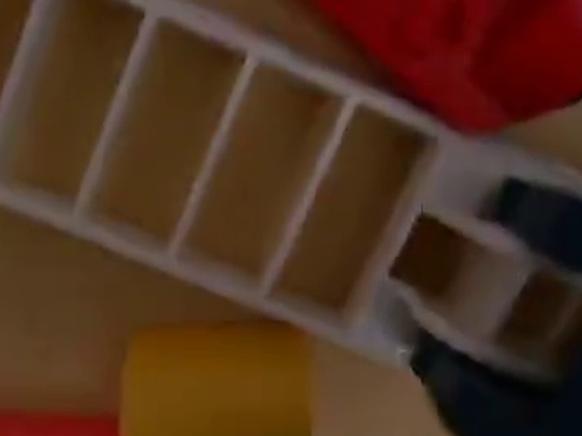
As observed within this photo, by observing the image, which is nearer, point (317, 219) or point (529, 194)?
point (529, 194)

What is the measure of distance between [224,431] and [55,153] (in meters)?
0.055

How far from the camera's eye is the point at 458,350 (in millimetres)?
90

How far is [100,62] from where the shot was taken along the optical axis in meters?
0.106

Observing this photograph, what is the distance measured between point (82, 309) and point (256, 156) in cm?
4.3

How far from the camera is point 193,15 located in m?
0.094

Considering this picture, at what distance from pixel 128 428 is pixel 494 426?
57 millimetres

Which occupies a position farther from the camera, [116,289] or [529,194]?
[116,289]

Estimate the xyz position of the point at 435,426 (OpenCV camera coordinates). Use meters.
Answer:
(0.028, 0.040, 0.125)

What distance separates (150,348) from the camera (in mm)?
109

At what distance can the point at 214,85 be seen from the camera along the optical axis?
0.108 m

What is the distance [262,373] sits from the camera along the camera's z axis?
0.107 m

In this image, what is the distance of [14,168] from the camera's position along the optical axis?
0.108 metres

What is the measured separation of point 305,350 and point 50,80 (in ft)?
0.207

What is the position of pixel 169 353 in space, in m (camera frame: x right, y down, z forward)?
(-0.021, 0.023, 0.108)

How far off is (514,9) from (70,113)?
0.227 ft

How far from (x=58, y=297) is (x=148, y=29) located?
51 millimetres

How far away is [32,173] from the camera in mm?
108

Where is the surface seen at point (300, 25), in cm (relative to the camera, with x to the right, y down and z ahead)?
(0.1, -3.1, 10.8)

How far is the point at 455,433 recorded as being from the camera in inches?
3.28
